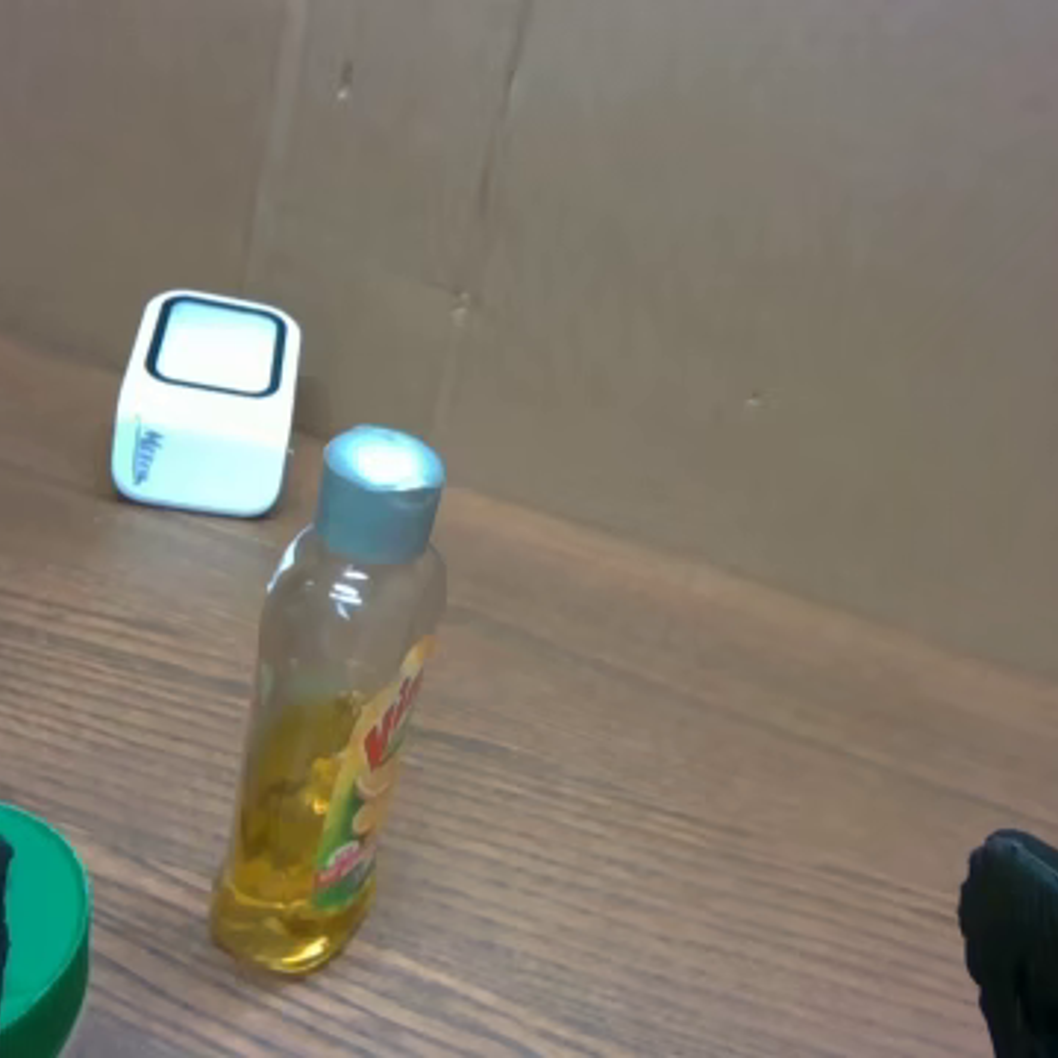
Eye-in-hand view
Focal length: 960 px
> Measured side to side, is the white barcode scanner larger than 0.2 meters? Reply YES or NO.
NO
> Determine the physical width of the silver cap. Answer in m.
0.028 meters
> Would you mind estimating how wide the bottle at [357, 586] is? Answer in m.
0.040 meters
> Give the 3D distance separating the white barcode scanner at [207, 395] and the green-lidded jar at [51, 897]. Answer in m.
0.355 meters
